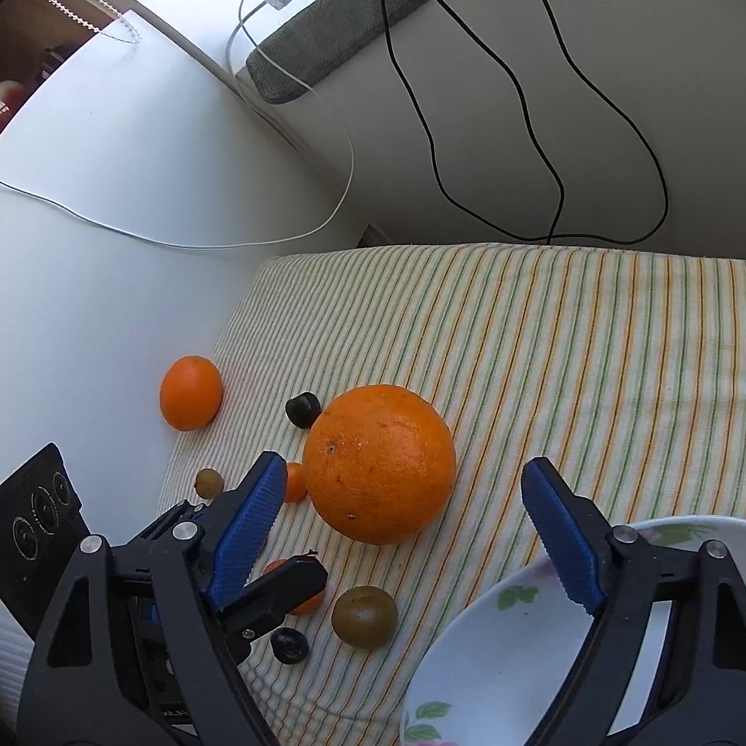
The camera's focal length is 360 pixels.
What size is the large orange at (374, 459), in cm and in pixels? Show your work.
True span ≈ 6.7 cm
Edge pixels: (324, 409), (434, 519)
Span in pixels = √((434 − 324)² + (519 − 409)²) = 156 px
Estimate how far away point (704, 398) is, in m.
0.112
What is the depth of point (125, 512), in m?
0.309
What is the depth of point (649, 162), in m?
0.227
